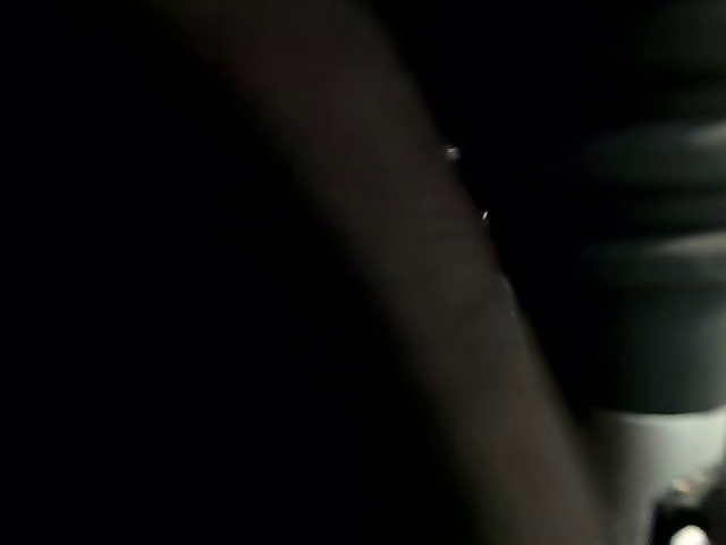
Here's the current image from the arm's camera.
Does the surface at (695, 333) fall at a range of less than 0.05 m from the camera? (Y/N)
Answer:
N
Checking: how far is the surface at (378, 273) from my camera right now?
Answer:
roughly 0.067 m
